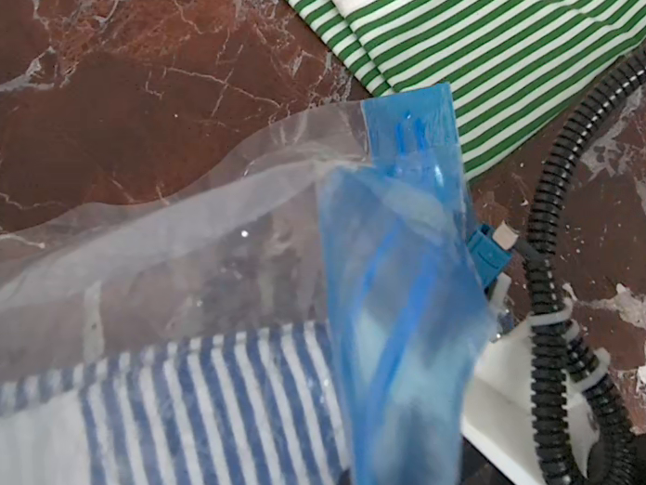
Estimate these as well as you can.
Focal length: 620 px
I need the actual distance from the spot at pixel (470, 10) to the spot at pixel (642, 147), not the on-screen one.
Answer: 0.127 m
So how far away from us is the spot at pixel (549, 27) in this picture?
Answer: 0.354 m
How far does the spot at pixel (642, 147) lie from the point of view of this shot?
Answer: 0.352 m
From where this photo was taken, how far away is the spot at pixel (63, 118)?
Answer: 0.334 m
Is the spot at pixel (159, 124) less than 0.8 m away from where the picture was taken?
Answer: yes
camera to the spot at pixel (23, 60) distance pls
Answer: 0.339 m
Estimate depth: the spot at pixel (270, 45).
Answer: 0.351 m
What depth does the camera see the spot at pixel (470, 10) at?
Answer: 0.354 m
